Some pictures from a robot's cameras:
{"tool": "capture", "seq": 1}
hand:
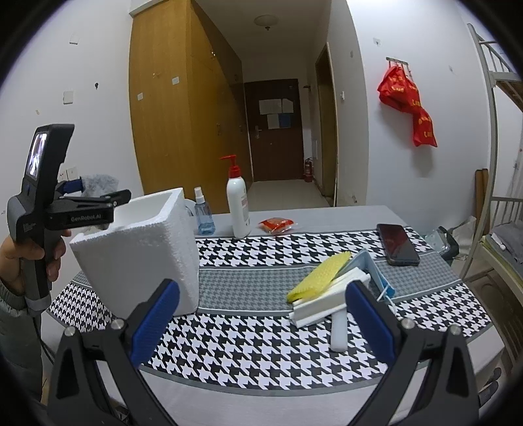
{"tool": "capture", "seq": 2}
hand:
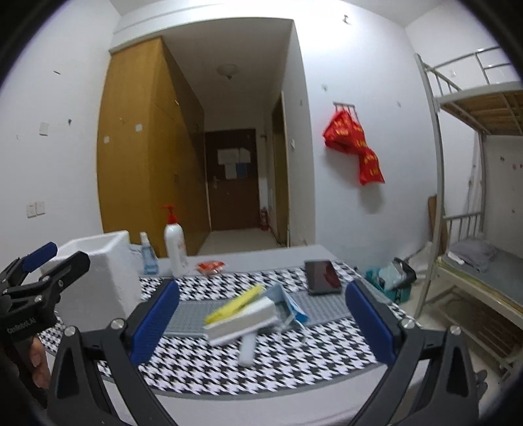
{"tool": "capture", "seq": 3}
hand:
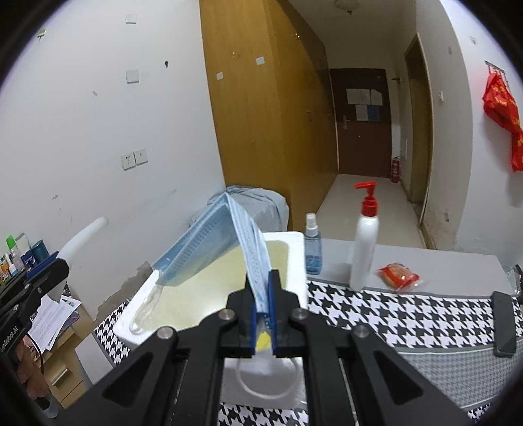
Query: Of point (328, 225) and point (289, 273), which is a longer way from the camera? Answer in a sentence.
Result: Comparing point (289, 273) and point (328, 225), the more distant object is point (328, 225).
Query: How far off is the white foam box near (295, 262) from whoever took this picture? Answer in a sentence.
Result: From the viewpoint of this photo, the white foam box near (295, 262) is 19.9 cm away.
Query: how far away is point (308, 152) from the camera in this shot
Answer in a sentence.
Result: Relative to the camera, point (308, 152) sits at a depth of 180.9 cm.
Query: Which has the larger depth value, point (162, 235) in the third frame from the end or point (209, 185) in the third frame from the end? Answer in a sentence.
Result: Between point (162, 235) in the third frame from the end and point (209, 185) in the third frame from the end, the one lying at greater depth is point (209, 185) in the third frame from the end.
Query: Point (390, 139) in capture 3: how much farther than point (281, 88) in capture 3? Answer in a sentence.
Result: Compared with point (281, 88) in capture 3, point (390, 139) in capture 3 is farther from the lens by 163.8 cm.
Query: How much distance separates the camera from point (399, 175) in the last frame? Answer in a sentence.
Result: Point (399, 175) in the last frame appears at a camera distance of 285.2 cm.
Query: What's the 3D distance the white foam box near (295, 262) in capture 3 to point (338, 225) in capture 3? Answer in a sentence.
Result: Going straight from the white foam box near (295, 262) in capture 3 to point (338, 225) in capture 3 covers 197.9 cm.
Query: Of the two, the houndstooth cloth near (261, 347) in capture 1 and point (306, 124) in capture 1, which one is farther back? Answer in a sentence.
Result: Between the houndstooth cloth near (261, 347) in capture 1 and point (306, 124) in capture 1, the one lying at greater depth is point (306, 124) in capture 1.
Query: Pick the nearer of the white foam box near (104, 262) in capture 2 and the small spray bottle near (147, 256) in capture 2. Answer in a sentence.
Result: Of the white foam box near (104, 262) in capture 2 and the small spray bottle near (147, 256) in capture 2, the camera is closer to the white foam box.
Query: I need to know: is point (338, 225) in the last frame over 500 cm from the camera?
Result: No
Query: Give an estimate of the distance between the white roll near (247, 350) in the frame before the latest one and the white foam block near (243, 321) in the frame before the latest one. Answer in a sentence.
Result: A string stretched from the white roll near (247, 350) in the frame before the latest one to the white foam block near (243, 321) in the frame before the latest one would measure 4.9 cm.
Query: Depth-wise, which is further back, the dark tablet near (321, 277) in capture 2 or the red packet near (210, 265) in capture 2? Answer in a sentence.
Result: Between the dark tablet near (321, 277) in capture 2 and the red packet near (210, 265) in capture 2, the object deeper in the scene is the red packet.
